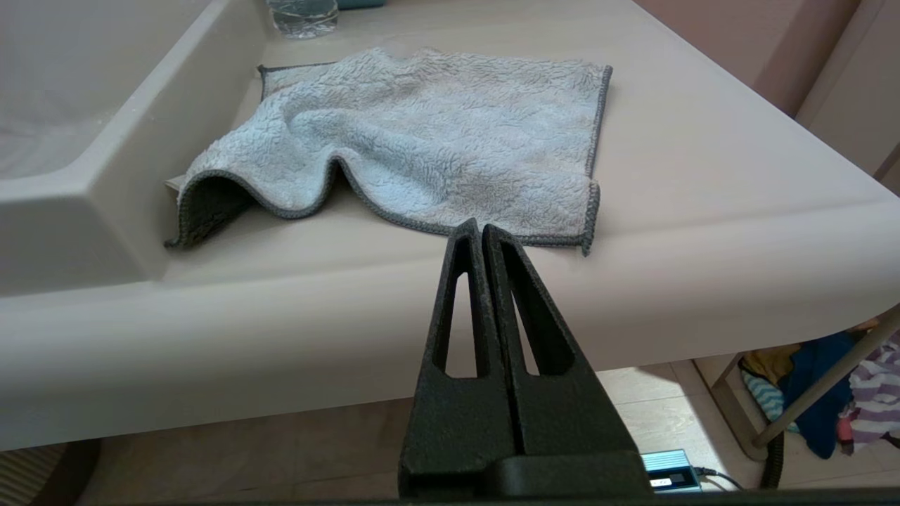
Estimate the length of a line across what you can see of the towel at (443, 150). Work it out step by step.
Real span ≈ 21.3 cm
Endpoints: (211, 146), (594, 153)
Apparent span = √((594 − 211)² + (153 − 146)²) = 383 px
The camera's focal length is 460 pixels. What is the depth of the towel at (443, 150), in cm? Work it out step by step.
Depth = focal length × real span / apparent span = 460 × 21.3 / 383 = 25.6 cm
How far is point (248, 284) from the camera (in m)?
0.212
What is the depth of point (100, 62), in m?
0.431
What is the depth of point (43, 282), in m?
0.207
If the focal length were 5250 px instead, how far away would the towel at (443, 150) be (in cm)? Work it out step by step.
Depth = focal length × real span / apparent span = 5250 × 21.3 / 383 = 292.0 cm
